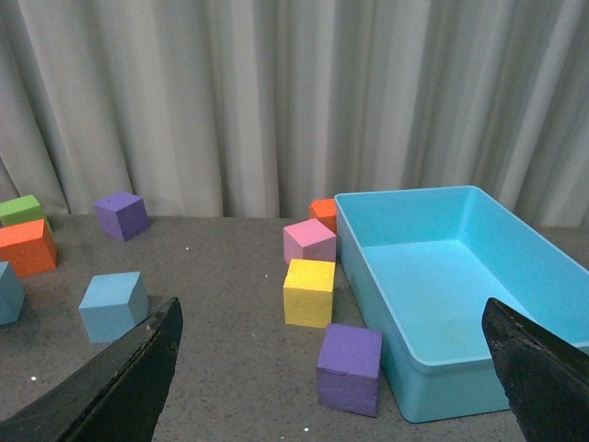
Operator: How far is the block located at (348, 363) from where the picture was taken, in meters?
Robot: approx. 0.350 meters
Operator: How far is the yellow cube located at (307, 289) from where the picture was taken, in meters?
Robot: approx. 0.439 meters
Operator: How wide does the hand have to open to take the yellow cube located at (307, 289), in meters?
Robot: approx. 0.060 meters
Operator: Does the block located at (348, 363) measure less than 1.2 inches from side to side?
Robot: no
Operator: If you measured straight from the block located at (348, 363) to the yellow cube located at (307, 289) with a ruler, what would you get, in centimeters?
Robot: approx. 11.0 centimeters
